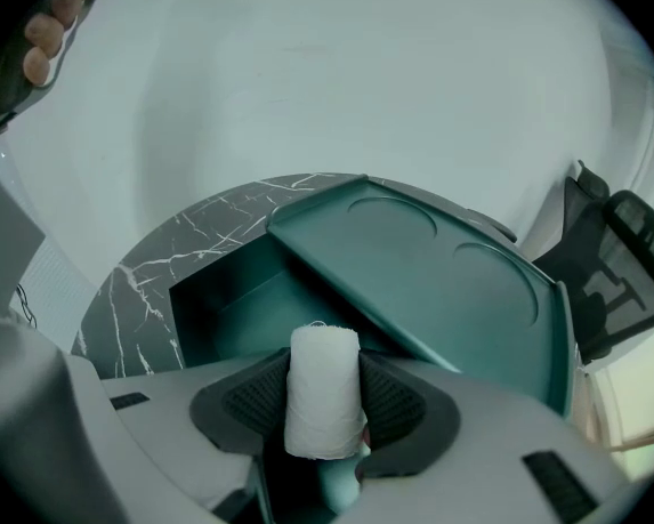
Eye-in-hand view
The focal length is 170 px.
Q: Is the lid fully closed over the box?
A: No, it's off to one side.
Q: How far back from the lens is the spot at (239, 147) (mm)? A rough figure will do. Spell it out.
A: four hundred thirty-six millimetres
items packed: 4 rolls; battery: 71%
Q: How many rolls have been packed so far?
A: 4 rolls have been packed so far.
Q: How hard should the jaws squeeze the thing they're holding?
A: Gently, just enough to hold it.
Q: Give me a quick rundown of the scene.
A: A gripper is holding a white cylindrical roll in front of an open dark green box. The box sits on a dark round table with white marble-like veins, with its lid resting askew across it. A black mesh chair stands off to the right on a pale floor.
